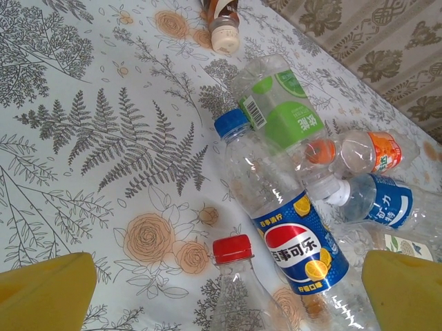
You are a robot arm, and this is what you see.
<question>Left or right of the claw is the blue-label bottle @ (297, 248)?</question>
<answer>right</answer>
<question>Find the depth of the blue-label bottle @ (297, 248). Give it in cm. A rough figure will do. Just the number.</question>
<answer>22</answer>
